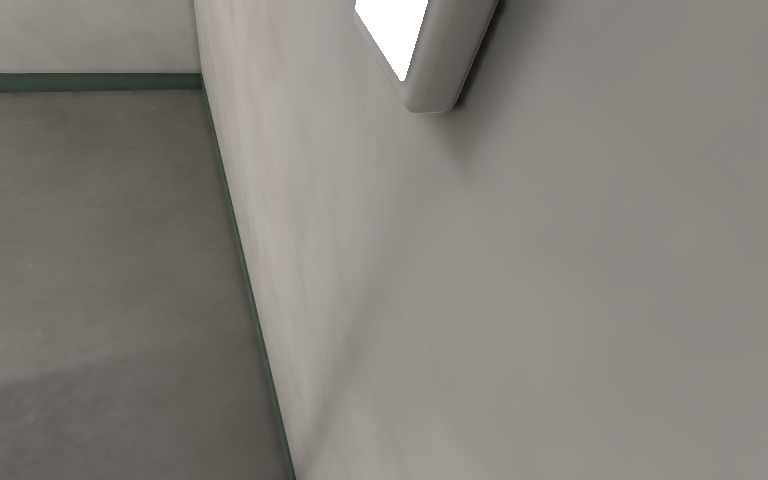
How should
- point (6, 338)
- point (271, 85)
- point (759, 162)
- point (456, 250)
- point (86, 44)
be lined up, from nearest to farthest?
point (759, 162), point (456, 250), point (271, 85), point (6, 338), point (86, 44)

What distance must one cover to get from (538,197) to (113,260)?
223.7 centimetres

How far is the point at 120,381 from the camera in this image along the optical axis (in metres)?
1.701

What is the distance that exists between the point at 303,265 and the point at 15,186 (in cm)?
214.6

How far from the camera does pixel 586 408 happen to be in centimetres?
22.8

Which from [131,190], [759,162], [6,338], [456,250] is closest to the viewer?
[759,162]

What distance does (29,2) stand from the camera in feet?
7.209

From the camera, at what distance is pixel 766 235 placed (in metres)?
0.144

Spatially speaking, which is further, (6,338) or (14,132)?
(14,132)

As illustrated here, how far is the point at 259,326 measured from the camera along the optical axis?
1845mm

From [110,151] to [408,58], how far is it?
105.20 inches

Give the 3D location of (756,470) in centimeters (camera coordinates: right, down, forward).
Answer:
(13.9, 8.6, 15.8)

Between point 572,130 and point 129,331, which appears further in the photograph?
point 129,331

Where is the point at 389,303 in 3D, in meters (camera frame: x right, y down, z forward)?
(0.006, 0.069, 0.460)

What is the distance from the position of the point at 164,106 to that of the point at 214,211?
0.942 m

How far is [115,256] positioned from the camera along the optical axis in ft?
6.623

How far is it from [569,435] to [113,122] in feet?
9.767

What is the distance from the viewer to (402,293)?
425 mm

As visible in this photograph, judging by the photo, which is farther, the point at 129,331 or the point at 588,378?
the point at 129,331

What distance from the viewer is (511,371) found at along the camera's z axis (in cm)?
28.3

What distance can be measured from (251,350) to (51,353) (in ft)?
2.527

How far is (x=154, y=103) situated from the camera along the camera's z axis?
8.887ft

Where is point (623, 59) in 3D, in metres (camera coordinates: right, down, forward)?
(0.101, -0.076, 0.179)
